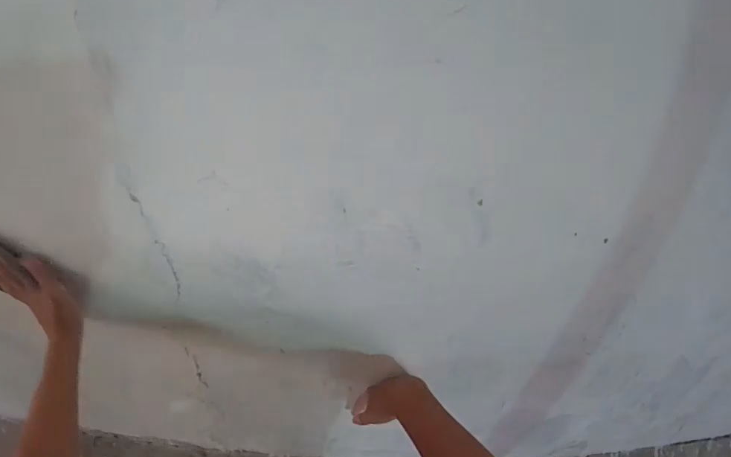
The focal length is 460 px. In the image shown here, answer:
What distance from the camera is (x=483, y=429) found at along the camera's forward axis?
71.0 cm

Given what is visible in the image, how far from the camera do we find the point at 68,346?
1.230 feet

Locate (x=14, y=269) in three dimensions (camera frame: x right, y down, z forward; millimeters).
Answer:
(-392, 35, 406)

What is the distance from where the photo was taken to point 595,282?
486mm

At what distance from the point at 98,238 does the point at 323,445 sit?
54.8cm

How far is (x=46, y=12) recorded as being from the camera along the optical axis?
0.885 feet

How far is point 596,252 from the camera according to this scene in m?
0.46

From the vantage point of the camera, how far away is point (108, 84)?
0.31 m

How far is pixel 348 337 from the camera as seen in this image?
1.774 ft

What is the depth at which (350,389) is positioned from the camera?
0.62 metres

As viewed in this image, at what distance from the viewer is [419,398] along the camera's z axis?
1.613 feet

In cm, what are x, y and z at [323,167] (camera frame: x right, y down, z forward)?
(-3.4, -5.1, 37.9)

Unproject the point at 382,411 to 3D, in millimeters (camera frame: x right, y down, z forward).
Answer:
(29, 217, 526)
